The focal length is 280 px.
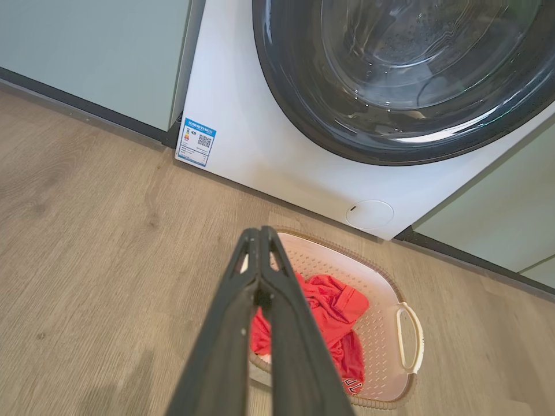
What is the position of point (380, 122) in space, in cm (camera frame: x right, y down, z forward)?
(18.4, -15.3, 50.9)

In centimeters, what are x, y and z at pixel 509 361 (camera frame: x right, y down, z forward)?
(61.1, 40.6, 75.2)

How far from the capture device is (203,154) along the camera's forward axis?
0.639m

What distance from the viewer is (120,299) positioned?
0.457 metres

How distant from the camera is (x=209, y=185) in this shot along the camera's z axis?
0.687 m

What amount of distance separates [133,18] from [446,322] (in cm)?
95.6

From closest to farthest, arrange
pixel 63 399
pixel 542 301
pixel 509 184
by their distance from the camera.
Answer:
pixel 63 399 < pixel 509 184 < pixel 542 301

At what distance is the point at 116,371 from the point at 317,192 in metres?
0.514

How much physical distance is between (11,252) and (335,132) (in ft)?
1.923

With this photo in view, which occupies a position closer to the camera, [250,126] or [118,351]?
[118,351]

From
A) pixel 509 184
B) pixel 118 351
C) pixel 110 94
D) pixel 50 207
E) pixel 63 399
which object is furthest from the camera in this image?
pixel 509 184

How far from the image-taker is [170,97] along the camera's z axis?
55.2cm

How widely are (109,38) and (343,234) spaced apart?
0.674m

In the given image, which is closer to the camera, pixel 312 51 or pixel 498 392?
pixel 312 51

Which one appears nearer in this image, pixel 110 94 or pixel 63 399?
pixel 63 399

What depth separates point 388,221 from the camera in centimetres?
73.7

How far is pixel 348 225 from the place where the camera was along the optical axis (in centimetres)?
76.7

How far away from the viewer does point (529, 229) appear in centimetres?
73.2

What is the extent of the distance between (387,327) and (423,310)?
30.0 centimetres

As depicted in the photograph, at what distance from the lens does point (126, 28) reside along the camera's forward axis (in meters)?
0.458

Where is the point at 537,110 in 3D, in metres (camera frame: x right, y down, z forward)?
(0.405, -0.152, 0.436)

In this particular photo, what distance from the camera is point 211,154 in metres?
0.636
